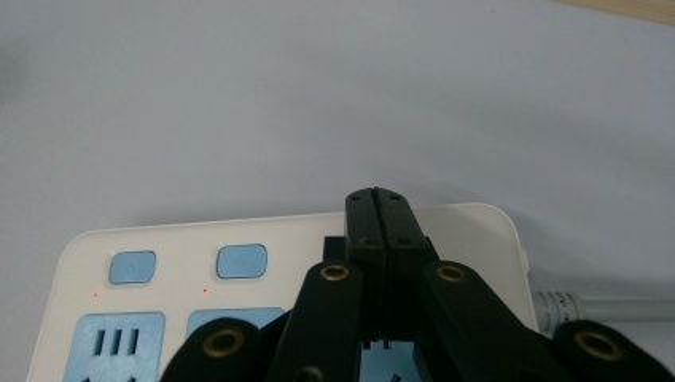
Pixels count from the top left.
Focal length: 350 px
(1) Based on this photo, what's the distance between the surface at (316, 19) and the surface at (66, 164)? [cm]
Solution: 15.5 centimetres
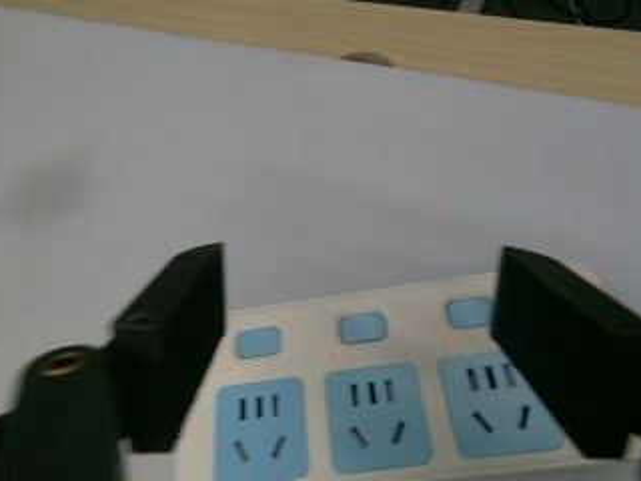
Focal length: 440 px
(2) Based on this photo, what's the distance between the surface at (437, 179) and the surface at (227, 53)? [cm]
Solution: 18.6 centimetres
